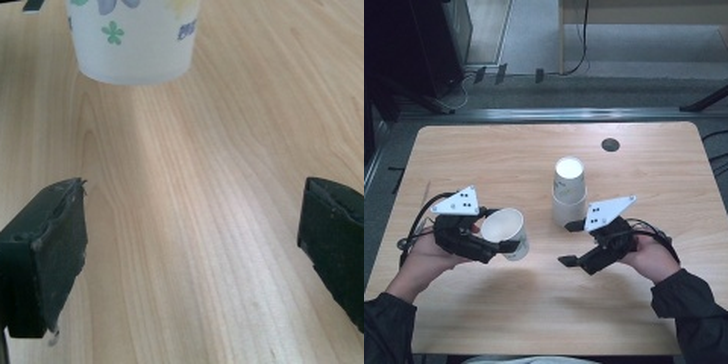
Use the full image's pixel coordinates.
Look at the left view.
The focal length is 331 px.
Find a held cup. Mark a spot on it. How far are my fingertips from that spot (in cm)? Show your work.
Where the fingertips would meet: pixel (192, 200), depth ≈ 11.2 cm
Held cup: pixel (134, 38), depth ≈ 12.4 cm
Ahead = object depth - fingertip depth = 12.4 - 11.2 = 1.2 cm
Right of the fingertips ≈ -2.1 cm
Down from the fingertips ≈ -6.1 cm
Distance = √(ahead² + right² + down²) = √(1.2² + (-2.1)² + (-6.1)²) = 6.6 cm
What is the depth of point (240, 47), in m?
0.330
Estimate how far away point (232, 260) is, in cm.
19.9
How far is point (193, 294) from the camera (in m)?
0.188
